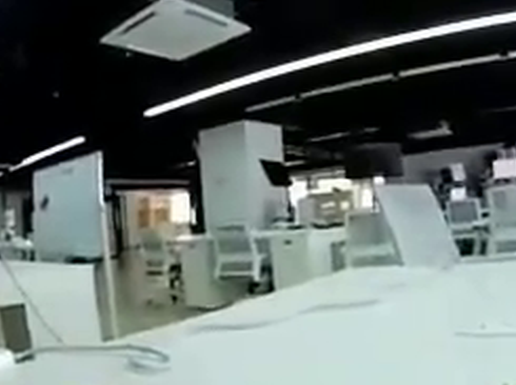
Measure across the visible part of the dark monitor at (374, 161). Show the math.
Real size ≈ 57.6 cm
Edges: (345, 163), (400, 160)
Size in the image = √((400 - 345)² + (163 - 160)²) = 55 px
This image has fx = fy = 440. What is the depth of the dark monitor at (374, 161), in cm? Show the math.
Depth = focal length · real size / size in the image = 440 · 57.6 / 55 = 460.8 cm
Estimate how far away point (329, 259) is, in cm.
402.4
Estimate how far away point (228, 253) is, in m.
4.18
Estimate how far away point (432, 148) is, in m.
5.21
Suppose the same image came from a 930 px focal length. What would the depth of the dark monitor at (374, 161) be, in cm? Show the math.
Depth = focal length · real size / size in the image = 930 · 57.6 / 55 = 974.0 cm
